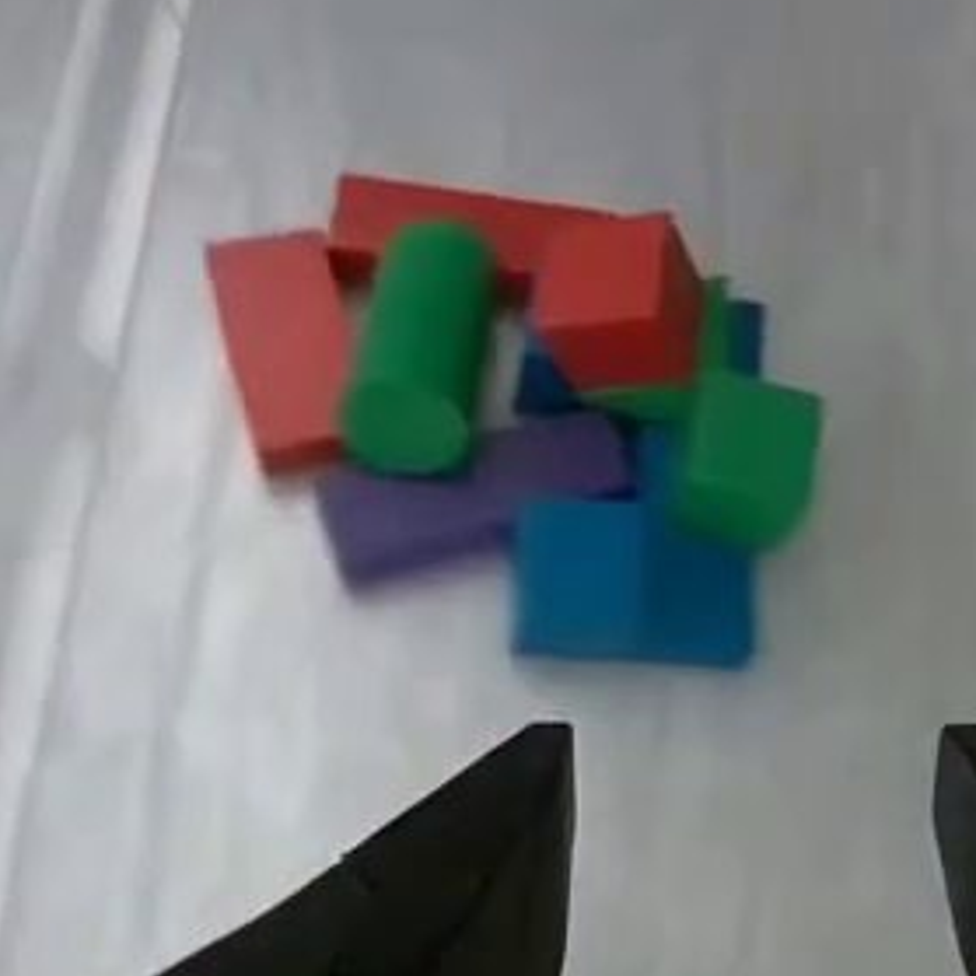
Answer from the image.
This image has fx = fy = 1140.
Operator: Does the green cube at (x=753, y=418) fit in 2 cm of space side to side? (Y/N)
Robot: N.
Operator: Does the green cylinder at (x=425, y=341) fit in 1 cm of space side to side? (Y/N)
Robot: N.
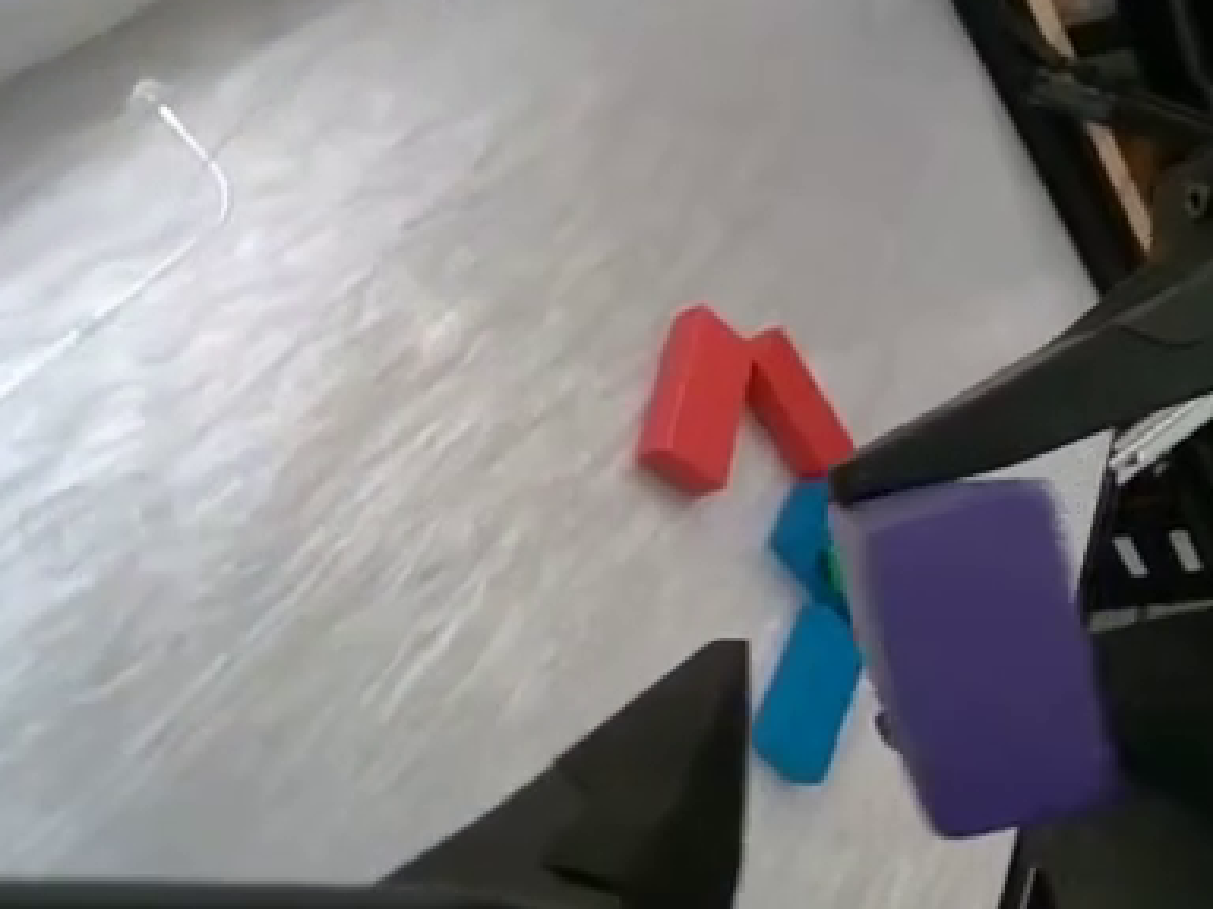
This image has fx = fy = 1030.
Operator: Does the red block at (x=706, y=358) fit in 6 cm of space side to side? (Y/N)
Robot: Y.
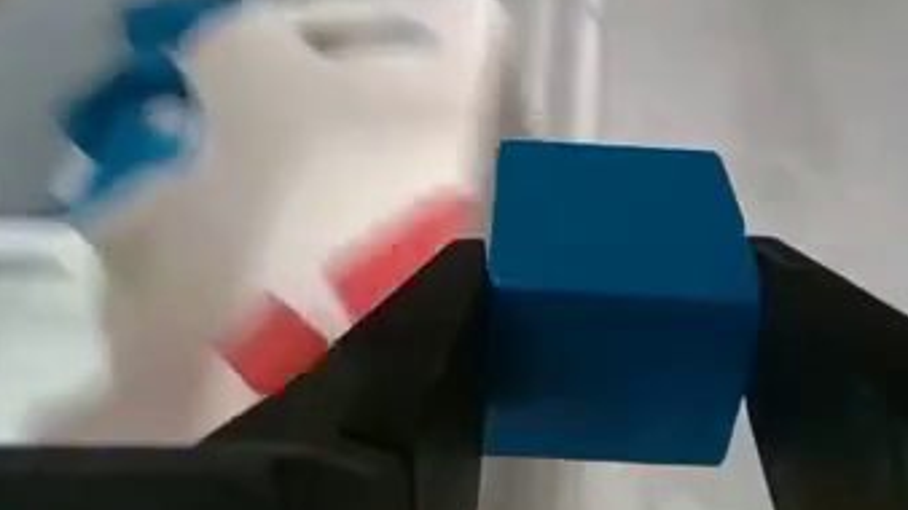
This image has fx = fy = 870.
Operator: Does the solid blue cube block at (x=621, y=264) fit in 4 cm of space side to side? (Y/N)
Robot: Y.
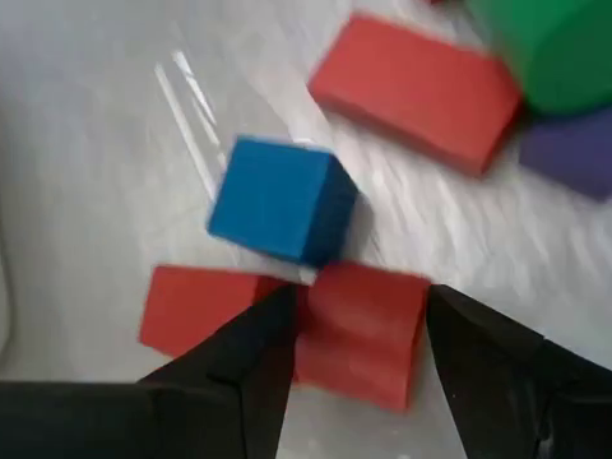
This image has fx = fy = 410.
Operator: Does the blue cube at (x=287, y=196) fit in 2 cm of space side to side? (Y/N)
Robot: N.
